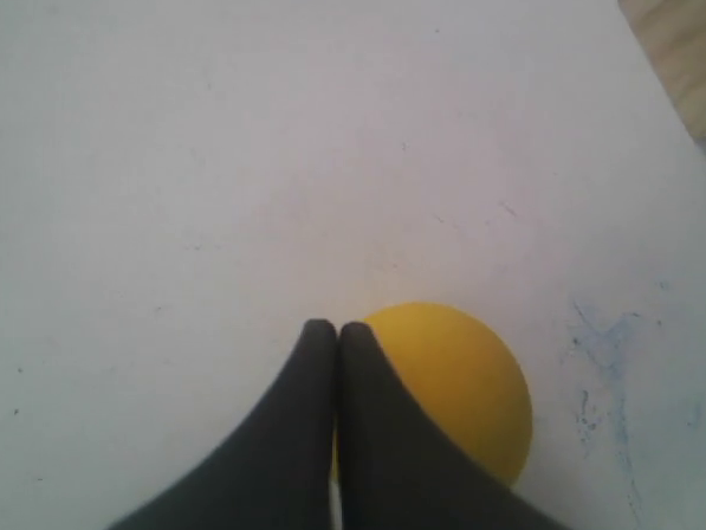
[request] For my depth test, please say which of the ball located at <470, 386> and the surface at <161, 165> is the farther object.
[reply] The surface at <161, 165>
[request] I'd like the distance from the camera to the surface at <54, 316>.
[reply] Around 19cm
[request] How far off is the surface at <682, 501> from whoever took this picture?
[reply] Around 21cm
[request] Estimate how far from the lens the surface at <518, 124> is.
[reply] Around 21cm
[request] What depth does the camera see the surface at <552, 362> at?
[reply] Around 21cm
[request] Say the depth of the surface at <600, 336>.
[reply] Around 21cm
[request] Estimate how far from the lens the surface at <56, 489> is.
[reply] Around 19cm
